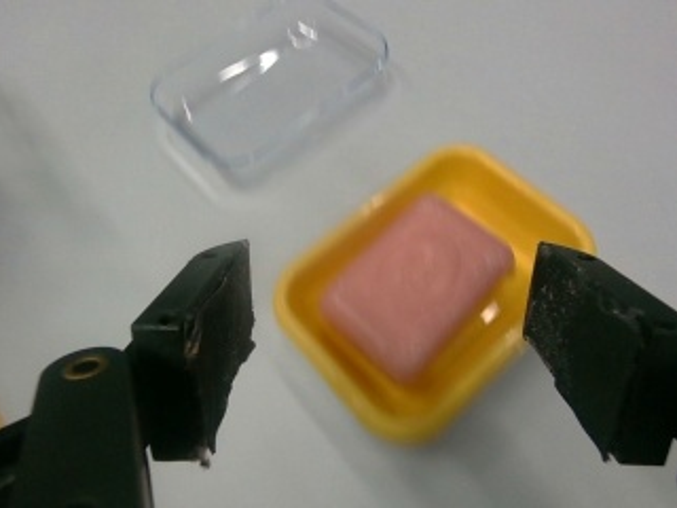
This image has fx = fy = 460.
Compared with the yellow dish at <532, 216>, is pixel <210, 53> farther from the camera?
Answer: Yes.
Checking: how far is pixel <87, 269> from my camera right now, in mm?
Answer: I'd say 260 mm.
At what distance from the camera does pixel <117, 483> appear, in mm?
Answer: Roughly 49 mm.
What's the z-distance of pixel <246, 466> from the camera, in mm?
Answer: The camera is 205 mm from pixel <246, 466>.
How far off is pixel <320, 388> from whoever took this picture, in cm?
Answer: 21.8 cm, roughly.
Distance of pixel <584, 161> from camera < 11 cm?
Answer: No.
